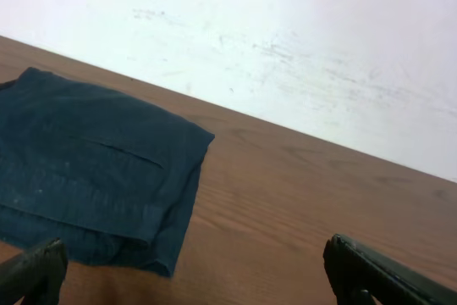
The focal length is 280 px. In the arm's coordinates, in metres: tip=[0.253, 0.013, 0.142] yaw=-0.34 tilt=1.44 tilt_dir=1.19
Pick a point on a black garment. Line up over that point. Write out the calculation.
Black garment: pixel (63, 161)
Where the gripper would land: below the image
Gap right in the image ≈ -0.102 m
Gap up in the image ≈ 0.159 m
Image right, in the arm's axes = (cos(yaw), sin(yaw)) = (cos(-0.34), sin(-0.34)) = (0.943, -0.333)
Image up, in the arm's axes = (-sin(yaw), cos(yaw)) = (0.333, 0.943)
Move = gap right × image right + gap up × image up = -0.102 × (0.943, -0.333) + 0.159 × (0.333, 0.943) = (-0.043, 0.184) m
New position = tip + move = (0.253, 0.013) + (-0.043, 0.184) = (0.210, 0.197) m
Length of the move = √((-0.043)² + 0.184²) = 0.189 m
Lined up already (within 0.02 m)? 0.189 ≥ 0.02, so no
